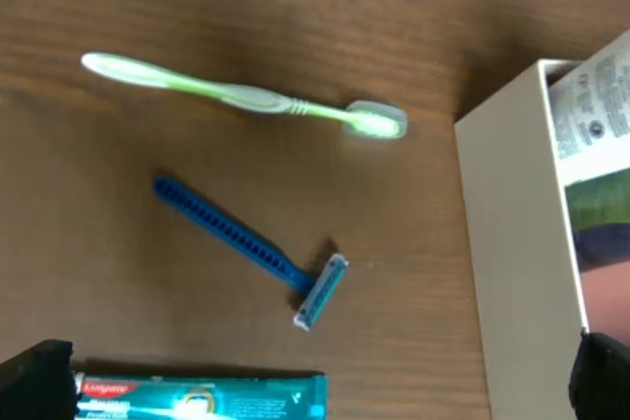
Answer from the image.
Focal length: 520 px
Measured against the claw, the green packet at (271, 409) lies left.
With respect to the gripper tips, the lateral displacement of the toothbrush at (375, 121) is 37 millimetres right.
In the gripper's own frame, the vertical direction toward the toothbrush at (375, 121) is down.
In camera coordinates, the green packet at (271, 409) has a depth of 265 millimetres.
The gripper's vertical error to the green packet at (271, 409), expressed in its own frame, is 149 millimetres down.
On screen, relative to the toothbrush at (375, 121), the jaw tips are lower.
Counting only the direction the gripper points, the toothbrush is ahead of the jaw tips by 221 millimetres.
